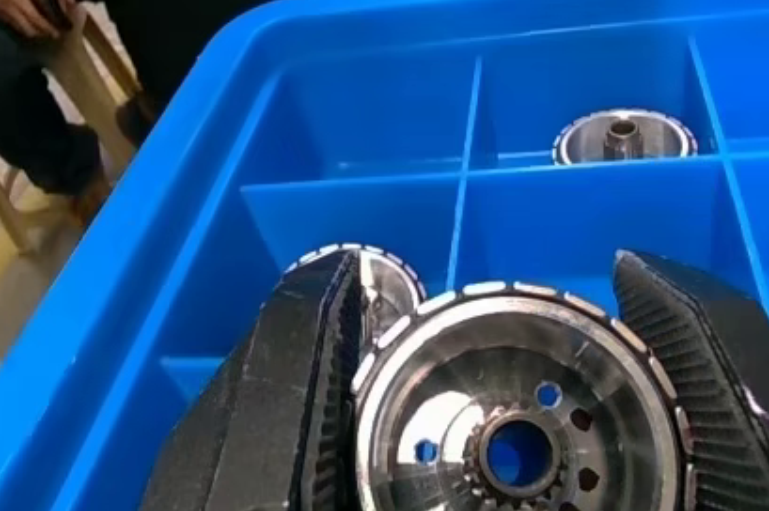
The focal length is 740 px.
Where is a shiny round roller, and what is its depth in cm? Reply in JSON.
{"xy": [516, 463], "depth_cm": 8.1}
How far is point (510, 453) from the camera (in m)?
0.081
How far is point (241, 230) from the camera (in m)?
0.168
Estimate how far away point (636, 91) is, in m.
0.189
